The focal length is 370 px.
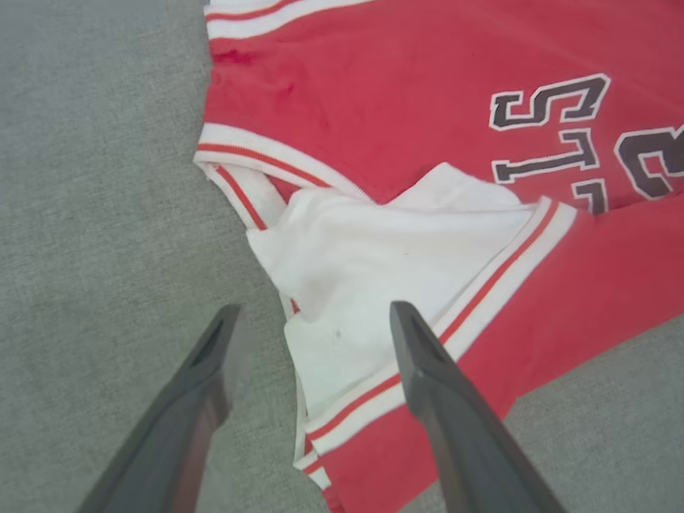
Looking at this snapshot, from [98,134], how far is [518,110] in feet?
0.766

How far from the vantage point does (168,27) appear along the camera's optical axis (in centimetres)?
21.0

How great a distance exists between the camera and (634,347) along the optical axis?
209mm

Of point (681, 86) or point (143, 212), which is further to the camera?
point (681, 86)

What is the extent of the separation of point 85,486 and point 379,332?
0.492 feet

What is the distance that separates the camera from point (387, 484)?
166mm

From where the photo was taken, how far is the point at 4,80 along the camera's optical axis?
0.628 feet

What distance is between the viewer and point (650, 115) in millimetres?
229

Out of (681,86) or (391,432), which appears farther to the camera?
(681,86)

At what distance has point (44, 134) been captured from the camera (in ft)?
0.612

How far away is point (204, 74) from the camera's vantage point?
204mm

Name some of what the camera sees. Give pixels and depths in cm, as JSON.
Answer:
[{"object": "white panel", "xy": [385, 247], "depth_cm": 17.7}]

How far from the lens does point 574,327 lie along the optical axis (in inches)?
7.43

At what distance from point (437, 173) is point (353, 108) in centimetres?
5.7

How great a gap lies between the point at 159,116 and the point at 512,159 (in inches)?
7.65

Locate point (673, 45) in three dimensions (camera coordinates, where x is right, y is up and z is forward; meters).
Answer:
(0.224, 0.142, 0.247)

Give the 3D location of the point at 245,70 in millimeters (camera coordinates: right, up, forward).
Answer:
(-52, 100, 195)

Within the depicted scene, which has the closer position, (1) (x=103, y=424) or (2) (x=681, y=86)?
(1) (x=103, y=424)
